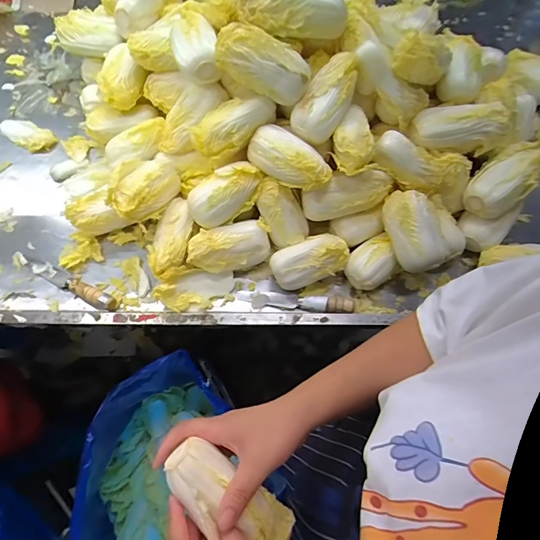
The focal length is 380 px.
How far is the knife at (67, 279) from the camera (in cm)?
67.0
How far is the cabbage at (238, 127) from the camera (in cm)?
62.9
